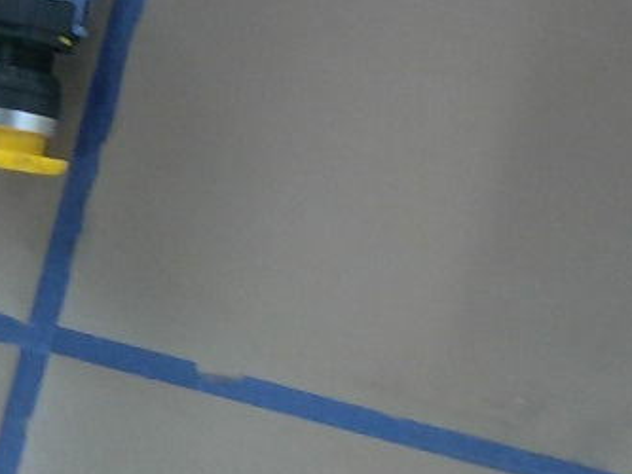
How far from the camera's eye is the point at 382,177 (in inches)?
11.64

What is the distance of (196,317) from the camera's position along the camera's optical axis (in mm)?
301

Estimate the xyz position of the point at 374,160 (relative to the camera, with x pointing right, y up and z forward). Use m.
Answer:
(0.020, 0.026, 0.295)

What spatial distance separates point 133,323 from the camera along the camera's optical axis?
0.301 metres

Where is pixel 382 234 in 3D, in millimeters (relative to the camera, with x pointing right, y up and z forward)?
(23, 1, 298)

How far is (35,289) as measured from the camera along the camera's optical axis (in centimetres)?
30.0

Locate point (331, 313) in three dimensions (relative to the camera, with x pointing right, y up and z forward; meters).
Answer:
(0.005, -0.026, 0.301)

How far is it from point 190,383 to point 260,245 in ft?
0.177

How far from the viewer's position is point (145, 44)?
0.290 metres

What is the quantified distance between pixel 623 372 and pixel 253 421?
131 millimetres

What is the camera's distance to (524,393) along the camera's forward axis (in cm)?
30.6

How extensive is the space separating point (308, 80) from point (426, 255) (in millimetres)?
71

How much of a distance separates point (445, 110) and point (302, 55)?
0.050 m

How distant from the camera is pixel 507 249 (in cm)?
29.9

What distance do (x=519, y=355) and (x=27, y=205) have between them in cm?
17.4

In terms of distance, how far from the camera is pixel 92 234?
297mm

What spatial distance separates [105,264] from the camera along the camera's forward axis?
0.299 m

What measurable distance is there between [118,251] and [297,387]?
0.077 m
